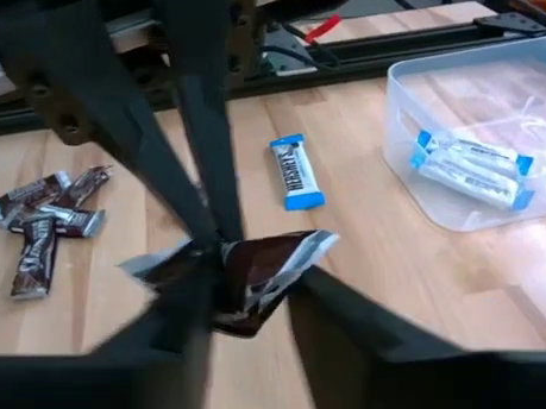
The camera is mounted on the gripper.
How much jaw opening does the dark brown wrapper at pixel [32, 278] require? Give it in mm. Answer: I'd say 25 millimeters.
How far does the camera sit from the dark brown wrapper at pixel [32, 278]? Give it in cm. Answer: Its depth is about 29.2 centimeters.
